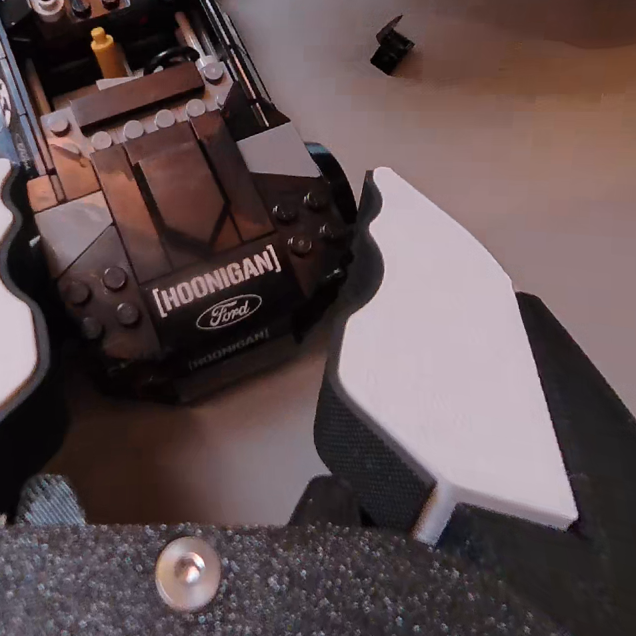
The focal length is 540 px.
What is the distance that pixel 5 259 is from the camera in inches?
3.24

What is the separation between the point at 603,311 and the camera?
0.173m

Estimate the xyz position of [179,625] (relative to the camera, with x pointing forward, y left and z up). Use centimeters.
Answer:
(5.1, 1.3, -2.5)

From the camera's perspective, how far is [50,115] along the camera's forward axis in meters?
0.107

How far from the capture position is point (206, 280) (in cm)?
11.1

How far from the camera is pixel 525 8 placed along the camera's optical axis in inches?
7.11

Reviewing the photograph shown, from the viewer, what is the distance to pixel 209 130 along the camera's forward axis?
0.376ft

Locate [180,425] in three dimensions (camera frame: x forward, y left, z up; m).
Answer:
(0.138, 0.036, -0.025)

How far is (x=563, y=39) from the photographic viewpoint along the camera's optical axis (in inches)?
7.18

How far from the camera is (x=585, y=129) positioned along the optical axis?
180 millimetres

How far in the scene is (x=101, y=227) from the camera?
0.352 feet

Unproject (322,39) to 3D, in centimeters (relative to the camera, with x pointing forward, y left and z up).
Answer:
(16.0, -0.1, 8.9)
